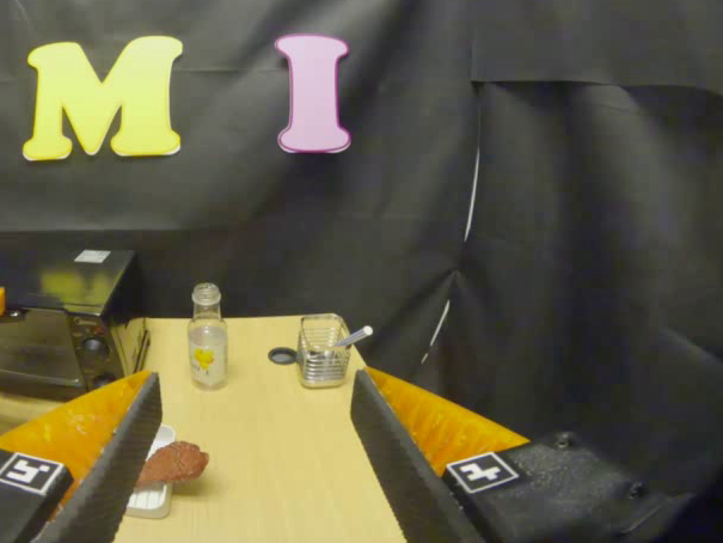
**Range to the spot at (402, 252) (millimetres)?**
983 mm

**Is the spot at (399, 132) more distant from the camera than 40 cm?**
yes

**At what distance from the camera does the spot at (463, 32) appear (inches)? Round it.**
32 in

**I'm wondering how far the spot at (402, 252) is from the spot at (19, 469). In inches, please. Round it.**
38 in

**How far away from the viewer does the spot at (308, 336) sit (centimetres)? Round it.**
63 cm

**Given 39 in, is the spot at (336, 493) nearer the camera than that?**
yes

